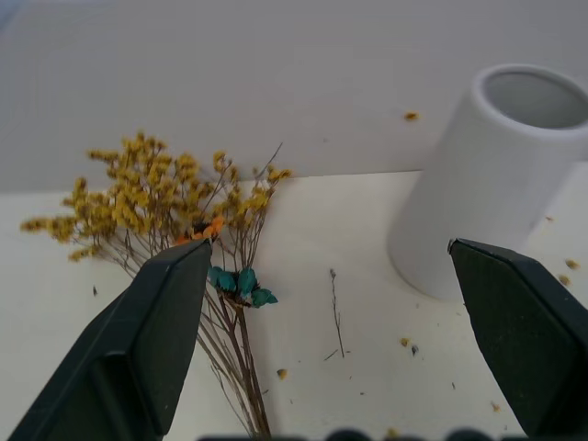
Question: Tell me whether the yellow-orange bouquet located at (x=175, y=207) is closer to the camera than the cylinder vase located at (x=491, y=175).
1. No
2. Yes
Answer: 1. No

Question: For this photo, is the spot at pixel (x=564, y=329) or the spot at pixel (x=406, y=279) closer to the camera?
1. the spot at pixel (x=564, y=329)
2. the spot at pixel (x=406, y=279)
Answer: 1. the spot at pixel (x=564, y=329)

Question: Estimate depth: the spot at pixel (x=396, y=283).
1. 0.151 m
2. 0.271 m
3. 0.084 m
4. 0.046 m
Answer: 2. 0.271 m

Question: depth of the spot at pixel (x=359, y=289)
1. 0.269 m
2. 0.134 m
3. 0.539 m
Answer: 1. 0.269 m

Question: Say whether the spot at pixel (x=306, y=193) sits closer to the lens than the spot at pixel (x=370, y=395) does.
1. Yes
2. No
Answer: 2. No

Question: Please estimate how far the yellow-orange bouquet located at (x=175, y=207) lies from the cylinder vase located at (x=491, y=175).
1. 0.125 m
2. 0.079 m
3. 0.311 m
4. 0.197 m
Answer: 4. 0.197 m

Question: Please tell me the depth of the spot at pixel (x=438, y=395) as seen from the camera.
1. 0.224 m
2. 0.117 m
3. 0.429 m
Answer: 1. 0.224 m

